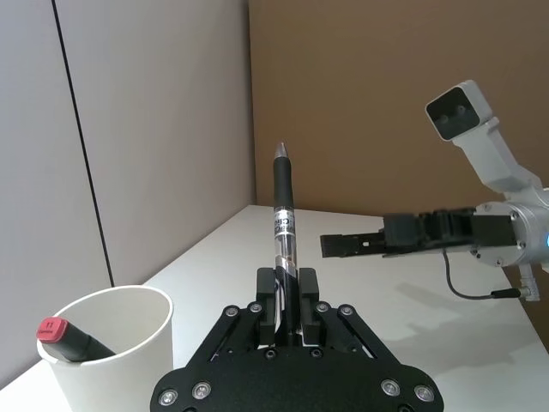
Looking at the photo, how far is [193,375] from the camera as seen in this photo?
10.8 centimetres

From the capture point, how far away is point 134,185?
477 mm

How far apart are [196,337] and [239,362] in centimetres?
29.9

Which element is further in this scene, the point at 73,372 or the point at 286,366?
the point at 73,372

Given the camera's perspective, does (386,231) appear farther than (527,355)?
No

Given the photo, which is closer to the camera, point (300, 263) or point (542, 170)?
point (300, 263)

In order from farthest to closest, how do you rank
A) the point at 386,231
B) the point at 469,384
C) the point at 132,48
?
the point at 132,48, the point at 469,384, the point at 386,231

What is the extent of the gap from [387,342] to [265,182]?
526mm

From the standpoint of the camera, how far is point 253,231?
697mm

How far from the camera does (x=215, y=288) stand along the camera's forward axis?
19.07 inches

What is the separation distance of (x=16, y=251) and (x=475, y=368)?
48.4cm

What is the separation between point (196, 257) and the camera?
0.580 metres

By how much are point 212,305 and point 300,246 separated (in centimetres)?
23.1

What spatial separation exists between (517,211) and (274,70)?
58.4cm

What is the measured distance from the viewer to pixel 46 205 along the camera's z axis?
0.359 meters

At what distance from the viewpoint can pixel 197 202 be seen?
25.09 inches

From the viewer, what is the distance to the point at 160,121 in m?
0.512

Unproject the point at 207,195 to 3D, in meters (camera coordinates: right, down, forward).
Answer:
(-0.131, -0.024, 0.668)

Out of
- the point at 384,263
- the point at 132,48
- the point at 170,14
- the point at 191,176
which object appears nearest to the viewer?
the point at 132,48

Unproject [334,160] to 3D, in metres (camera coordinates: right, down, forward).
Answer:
(0.135, -0.107, 0.759)

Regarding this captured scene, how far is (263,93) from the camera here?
2.495ft

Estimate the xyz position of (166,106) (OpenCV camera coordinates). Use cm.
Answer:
(-16.6, -15.6, 52.1)

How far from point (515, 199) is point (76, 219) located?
0.469 metres
